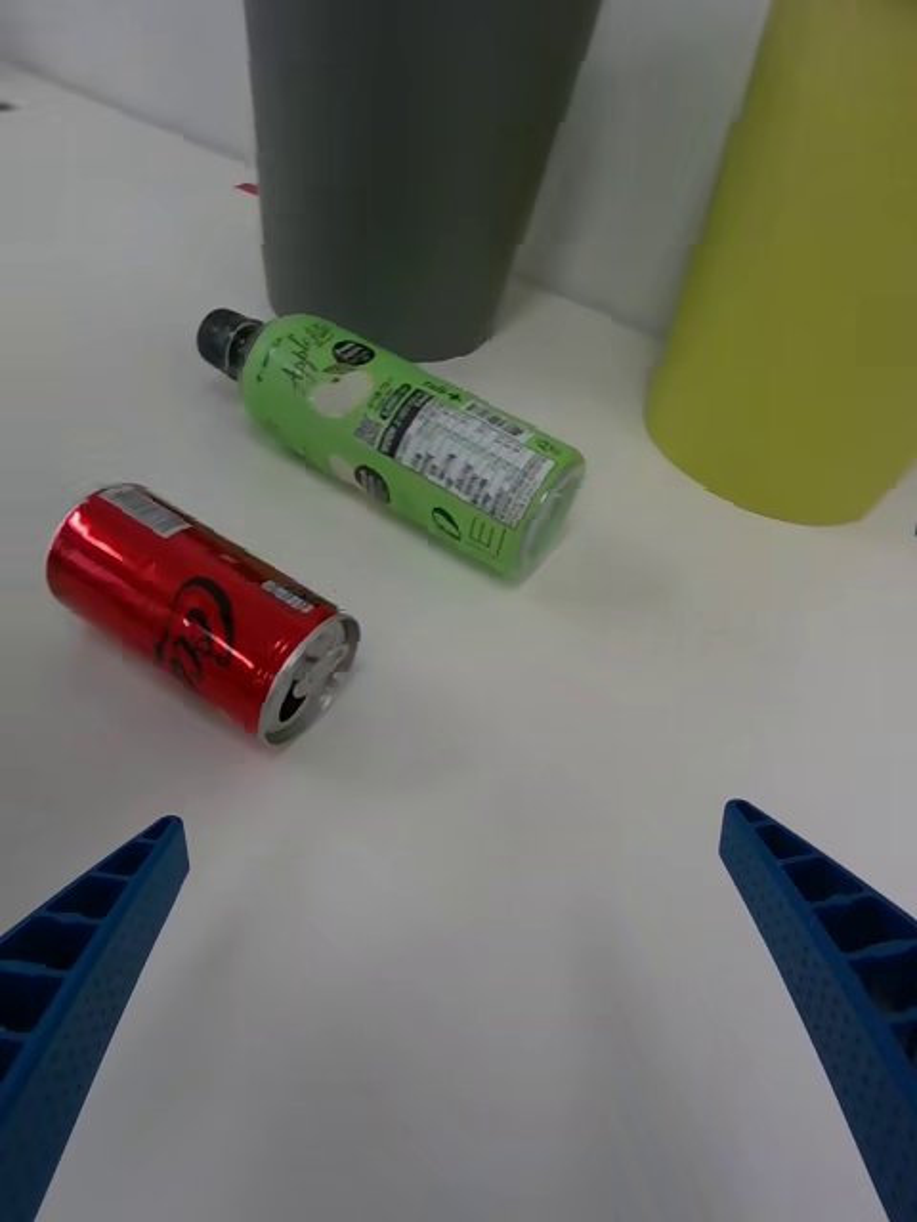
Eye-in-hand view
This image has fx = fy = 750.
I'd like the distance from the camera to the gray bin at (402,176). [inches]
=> 15.1 in.
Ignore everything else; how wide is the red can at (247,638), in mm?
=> 47 mm.
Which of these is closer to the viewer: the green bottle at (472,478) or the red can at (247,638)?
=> The red can.
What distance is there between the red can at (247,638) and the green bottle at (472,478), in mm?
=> 124 mm.
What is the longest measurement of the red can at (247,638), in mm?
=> 109 mm.
